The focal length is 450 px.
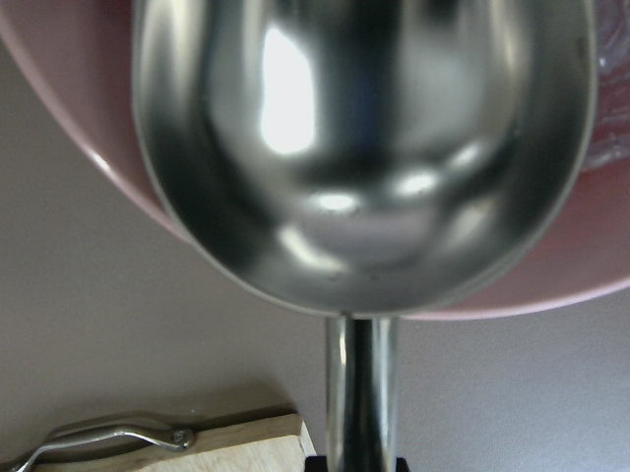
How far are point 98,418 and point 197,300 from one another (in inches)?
3.91

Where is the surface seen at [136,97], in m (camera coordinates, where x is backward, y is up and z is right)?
(-0.100, 0.030, -0.040)

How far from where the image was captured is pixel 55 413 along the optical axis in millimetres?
253

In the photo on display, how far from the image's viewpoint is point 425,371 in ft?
0.776

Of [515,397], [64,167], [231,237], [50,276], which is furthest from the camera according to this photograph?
[515,397]

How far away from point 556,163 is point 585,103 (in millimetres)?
14

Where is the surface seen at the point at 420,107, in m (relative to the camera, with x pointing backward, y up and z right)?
(-0.110, 0.031, 0.025)

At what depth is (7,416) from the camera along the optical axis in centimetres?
25.5

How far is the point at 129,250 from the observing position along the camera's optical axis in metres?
0.214

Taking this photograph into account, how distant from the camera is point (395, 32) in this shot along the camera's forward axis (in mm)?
109

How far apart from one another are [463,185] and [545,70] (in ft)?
0.103

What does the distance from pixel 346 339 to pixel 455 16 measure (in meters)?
0.081

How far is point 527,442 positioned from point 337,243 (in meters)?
0.221

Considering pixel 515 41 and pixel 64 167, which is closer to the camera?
pixel 515 41

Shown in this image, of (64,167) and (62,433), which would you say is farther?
(62,433)

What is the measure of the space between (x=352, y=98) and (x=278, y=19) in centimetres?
2.7

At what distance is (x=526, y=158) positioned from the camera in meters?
0.103

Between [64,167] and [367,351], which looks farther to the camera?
[64,167]

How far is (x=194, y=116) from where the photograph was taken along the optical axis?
10.6cm

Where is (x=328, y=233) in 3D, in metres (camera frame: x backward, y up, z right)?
(-0.104, 0.000, 0.003)

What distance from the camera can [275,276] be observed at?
9.9cm

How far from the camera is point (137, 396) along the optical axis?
247 millimetres

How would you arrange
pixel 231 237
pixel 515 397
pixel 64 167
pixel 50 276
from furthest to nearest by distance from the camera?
1. pixel 515 397
2. pixel 50 276
3. pixel 64 167
4. pixel 231 237
